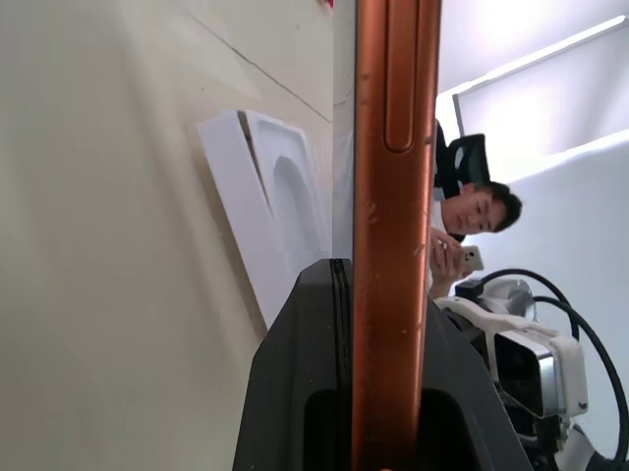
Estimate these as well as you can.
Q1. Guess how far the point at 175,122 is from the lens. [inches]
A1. The camera is 7.4 inches from the point at 175,122.

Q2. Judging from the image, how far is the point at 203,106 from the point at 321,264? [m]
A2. approx 0.164 metres

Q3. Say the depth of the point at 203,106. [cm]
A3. 21.8 centimetres.

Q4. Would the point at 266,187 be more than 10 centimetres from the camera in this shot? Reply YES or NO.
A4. YES.

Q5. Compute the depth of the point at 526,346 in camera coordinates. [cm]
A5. 22.2 centimetres.

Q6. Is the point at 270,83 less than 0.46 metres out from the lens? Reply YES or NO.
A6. YES.

